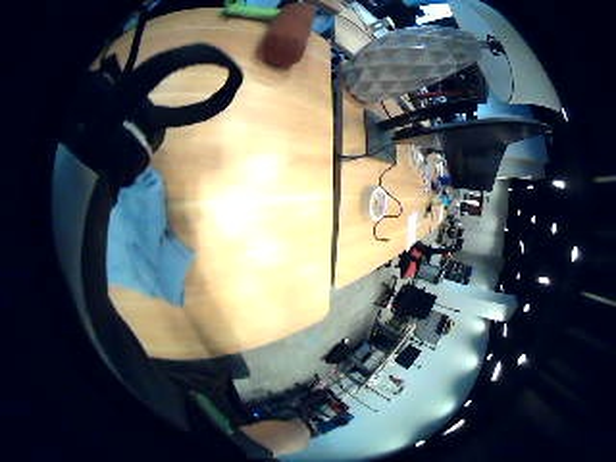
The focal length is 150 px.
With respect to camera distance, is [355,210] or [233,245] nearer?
[233,245]

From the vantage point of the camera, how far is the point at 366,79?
331mm

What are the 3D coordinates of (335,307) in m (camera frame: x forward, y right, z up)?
(1.622, 0.305, -1.195)

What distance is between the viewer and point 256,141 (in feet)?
0.786

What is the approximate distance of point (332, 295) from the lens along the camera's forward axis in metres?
1.539

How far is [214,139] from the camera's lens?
19.4 cm

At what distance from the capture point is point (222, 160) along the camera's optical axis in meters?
0.209

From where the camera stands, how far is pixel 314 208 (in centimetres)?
32.7

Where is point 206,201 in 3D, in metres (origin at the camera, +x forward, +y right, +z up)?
(0.201, -0.161, 0.014)

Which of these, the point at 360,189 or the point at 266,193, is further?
the point at 360,189

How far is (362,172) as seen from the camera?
45.9 cm

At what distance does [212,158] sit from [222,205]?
75 millimetres

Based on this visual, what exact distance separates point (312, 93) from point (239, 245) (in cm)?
35.9

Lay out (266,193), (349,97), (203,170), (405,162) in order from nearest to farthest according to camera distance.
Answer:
(203,170) < (266,193) < (349,97) < (405,162)

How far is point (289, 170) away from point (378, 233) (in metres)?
0.419

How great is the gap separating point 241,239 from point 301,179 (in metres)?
0.163

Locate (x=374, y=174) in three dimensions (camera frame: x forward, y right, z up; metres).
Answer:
(0.500, 0.226, 0.130)

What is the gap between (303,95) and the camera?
272 millimetres

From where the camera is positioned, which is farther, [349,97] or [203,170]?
[349,97]

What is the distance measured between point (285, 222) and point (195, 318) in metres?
0.270

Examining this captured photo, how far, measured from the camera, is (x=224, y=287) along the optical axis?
0.233m

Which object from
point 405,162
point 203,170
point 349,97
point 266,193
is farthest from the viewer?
point 405,162

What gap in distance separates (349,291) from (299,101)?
2.037m
